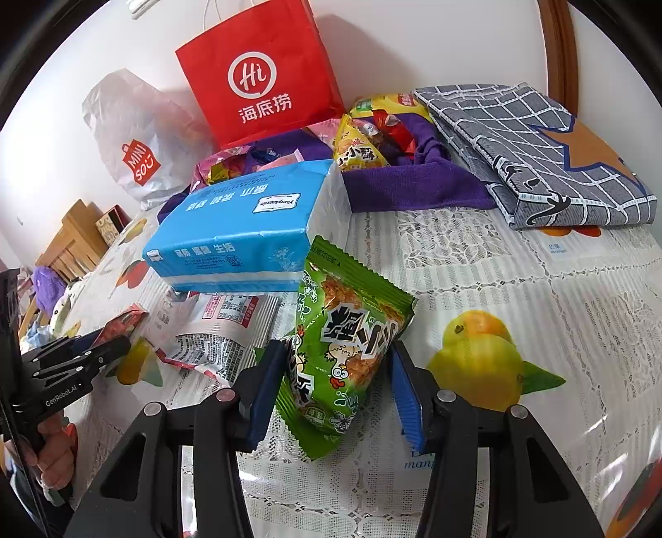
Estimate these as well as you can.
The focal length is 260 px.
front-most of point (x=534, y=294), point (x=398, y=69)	point (x=534, y=294)
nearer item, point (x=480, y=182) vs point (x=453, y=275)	point (x=453, y=275)
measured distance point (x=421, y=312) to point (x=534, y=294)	7.6 cm
